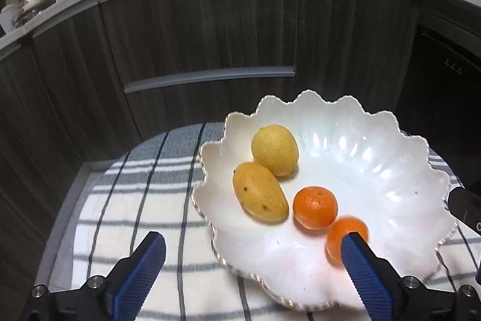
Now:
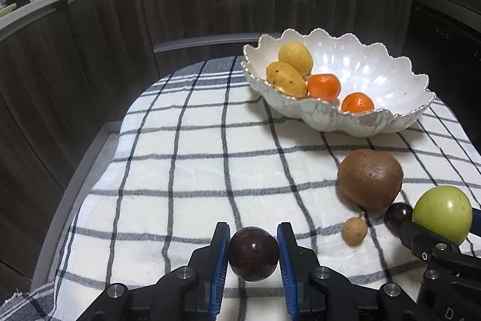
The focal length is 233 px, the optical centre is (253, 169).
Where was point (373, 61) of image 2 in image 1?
[378, 142]
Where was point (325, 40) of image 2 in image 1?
[316, 107]
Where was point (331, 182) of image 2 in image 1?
out of view
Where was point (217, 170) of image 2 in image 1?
out of view
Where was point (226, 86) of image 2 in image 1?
[187, 187]
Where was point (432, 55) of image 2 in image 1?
[440, 89]
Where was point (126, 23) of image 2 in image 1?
[93, 60]
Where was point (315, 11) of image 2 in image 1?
[305, 39]
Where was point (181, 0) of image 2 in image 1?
[149, 33]
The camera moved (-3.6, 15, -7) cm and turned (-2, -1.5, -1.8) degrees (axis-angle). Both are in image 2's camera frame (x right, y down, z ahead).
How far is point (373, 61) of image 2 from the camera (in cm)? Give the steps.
In image 1: (378, 142)
Lens distortion: too large to triangulate
Estimated depth ≈ 35.2 cm
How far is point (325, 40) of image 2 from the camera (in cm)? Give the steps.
In image 1: (316, 107)
Lens distortion: too large to triangulate
Estimated depth ≈ 38.1 cm
